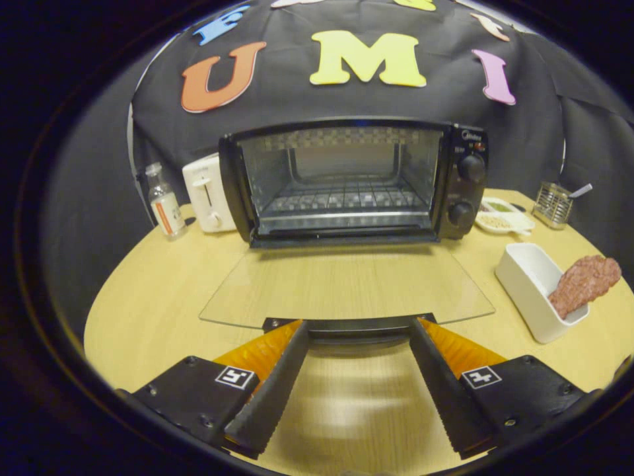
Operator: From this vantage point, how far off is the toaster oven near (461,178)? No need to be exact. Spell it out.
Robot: twenty-one centimetres
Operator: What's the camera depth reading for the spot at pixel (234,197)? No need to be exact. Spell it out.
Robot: twenty-six centimetres
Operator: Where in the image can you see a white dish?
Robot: (527,277)
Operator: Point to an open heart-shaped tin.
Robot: no open heart-shaped tin visible
